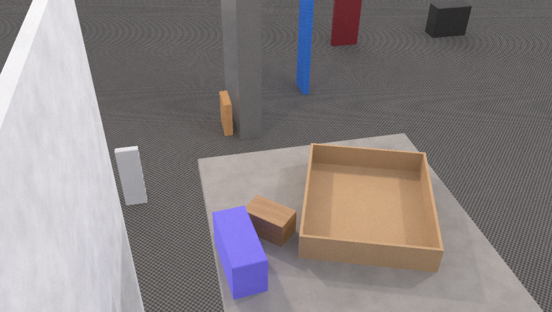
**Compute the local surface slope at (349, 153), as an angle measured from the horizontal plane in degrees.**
90

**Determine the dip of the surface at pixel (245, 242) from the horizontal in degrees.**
0

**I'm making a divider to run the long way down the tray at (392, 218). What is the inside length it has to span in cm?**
28.3

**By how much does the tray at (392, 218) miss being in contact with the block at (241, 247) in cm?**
7.6

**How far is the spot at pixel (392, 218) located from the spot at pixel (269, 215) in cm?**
25.6

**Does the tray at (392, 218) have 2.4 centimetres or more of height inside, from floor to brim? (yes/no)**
Yes

